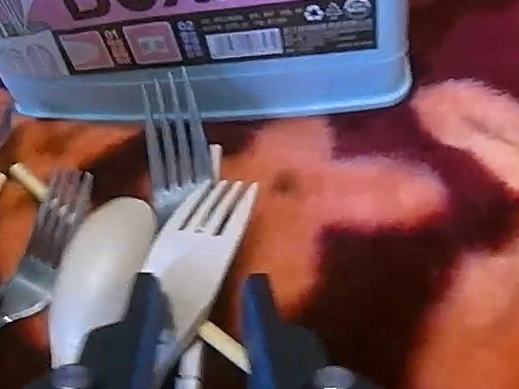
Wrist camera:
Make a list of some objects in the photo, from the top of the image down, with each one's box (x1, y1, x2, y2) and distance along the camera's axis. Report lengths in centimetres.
- metal fork: [142, 70, 214, 225], 17.1 cm
- spoon: [48, 198, 157, 368], 13.6 cm

